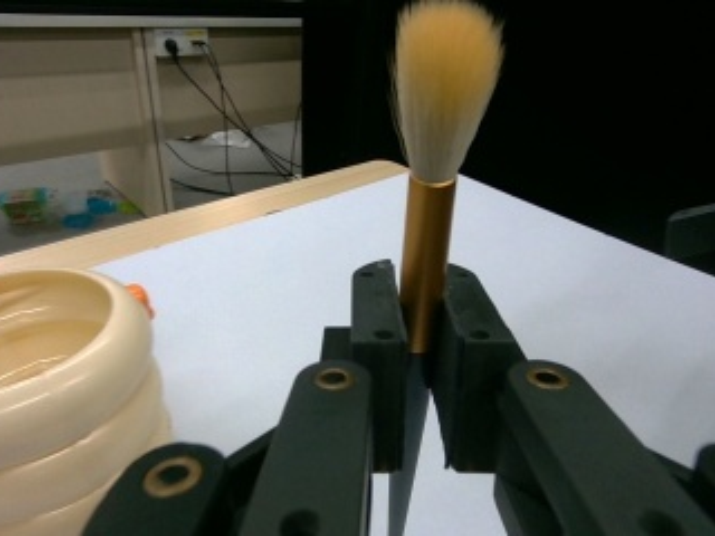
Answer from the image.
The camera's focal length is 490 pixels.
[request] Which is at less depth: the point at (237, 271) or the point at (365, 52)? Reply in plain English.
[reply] I'd say the point at (237, 271).
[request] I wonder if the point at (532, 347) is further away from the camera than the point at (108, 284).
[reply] yes
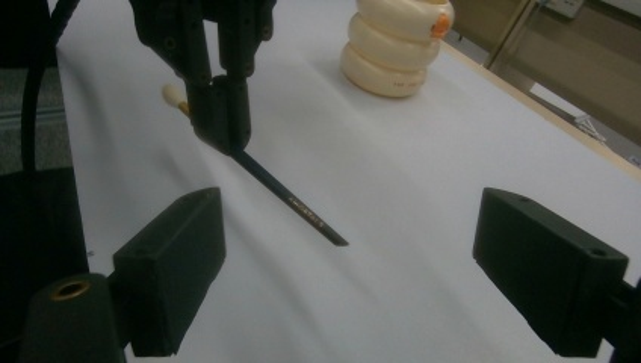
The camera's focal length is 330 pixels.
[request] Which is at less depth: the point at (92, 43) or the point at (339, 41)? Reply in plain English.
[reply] I'd say the point at (92, 43).
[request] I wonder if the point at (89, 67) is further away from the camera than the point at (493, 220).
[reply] yes
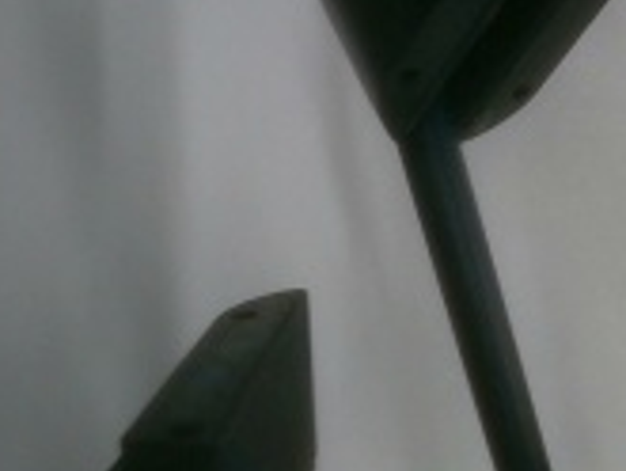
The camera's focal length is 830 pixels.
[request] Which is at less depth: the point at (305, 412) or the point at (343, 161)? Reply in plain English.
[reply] I'd say the point at (305, 412).
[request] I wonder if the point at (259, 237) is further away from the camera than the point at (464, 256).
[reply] yes
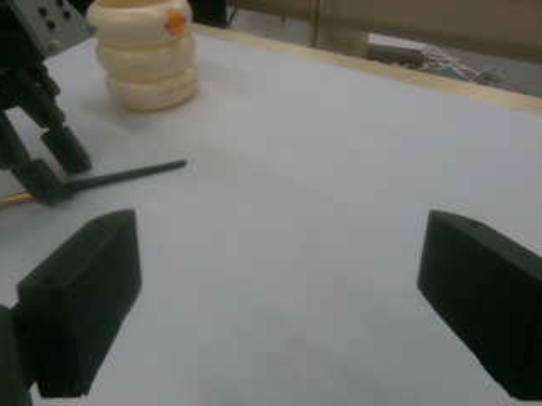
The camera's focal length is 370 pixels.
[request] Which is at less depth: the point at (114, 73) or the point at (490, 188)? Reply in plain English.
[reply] I'd say the point at (490, 188).
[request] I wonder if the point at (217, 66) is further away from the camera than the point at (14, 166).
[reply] yes
